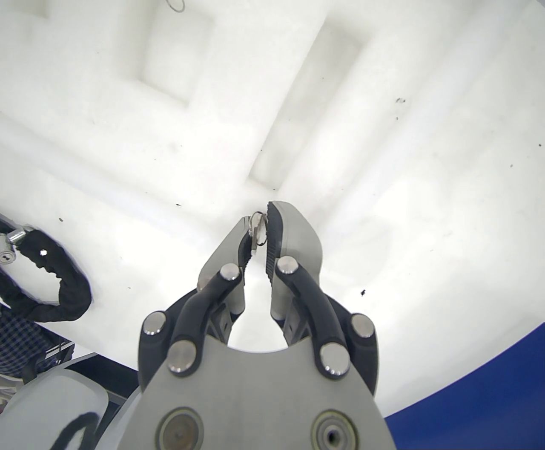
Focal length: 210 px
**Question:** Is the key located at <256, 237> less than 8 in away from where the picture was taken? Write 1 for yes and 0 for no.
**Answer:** 1

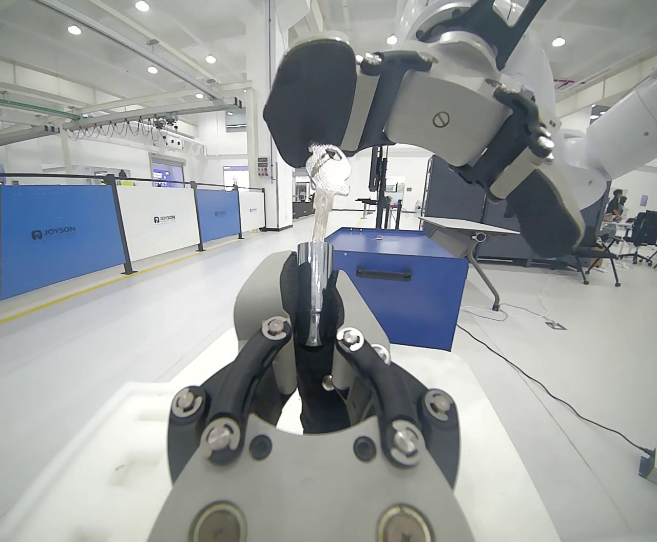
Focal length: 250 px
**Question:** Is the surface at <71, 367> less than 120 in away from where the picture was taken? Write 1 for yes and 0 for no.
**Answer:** 1

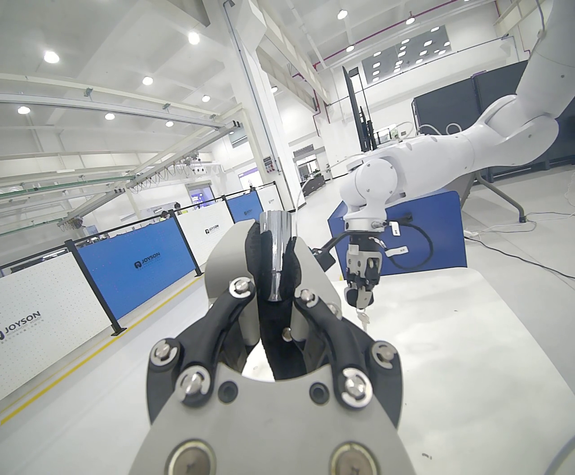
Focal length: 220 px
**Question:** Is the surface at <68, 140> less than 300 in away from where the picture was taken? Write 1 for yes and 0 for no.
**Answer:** 1

